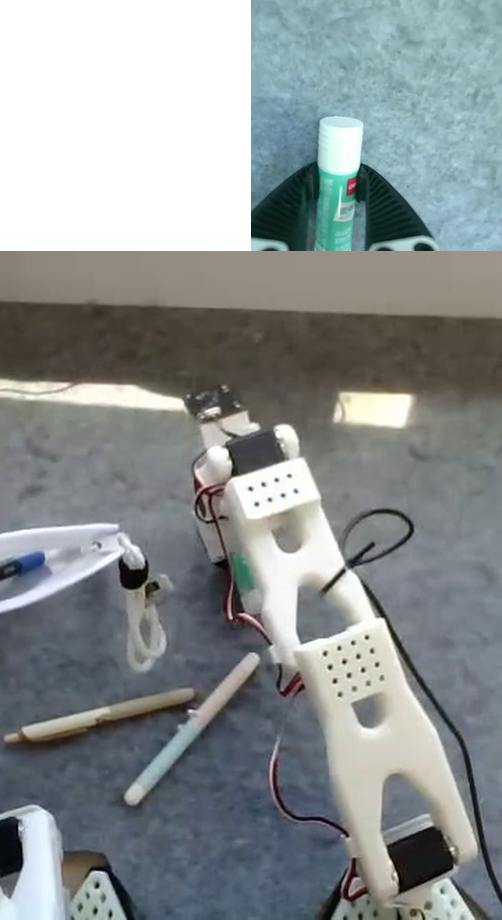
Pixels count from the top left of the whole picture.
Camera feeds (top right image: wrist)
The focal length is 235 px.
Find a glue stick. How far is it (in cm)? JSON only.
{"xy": [340, 157], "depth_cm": 10.4}
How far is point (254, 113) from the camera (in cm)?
11.4
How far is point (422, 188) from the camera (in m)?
0.126
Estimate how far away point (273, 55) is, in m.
0.106
